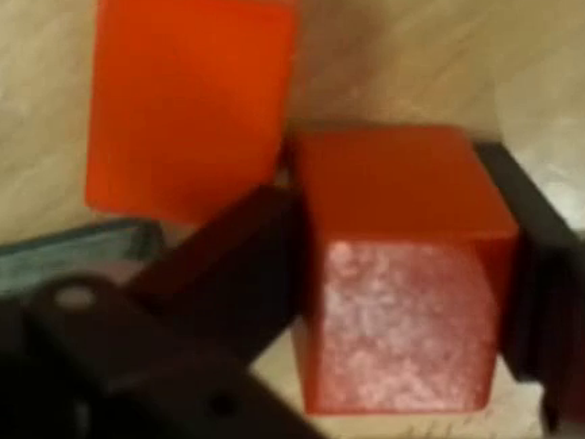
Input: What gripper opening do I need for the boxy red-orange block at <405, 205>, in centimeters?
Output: 2.8 cm
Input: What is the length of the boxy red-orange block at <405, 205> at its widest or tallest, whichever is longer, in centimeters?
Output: 4.6 cm
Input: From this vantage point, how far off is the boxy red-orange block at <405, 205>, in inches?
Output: 5.6 in
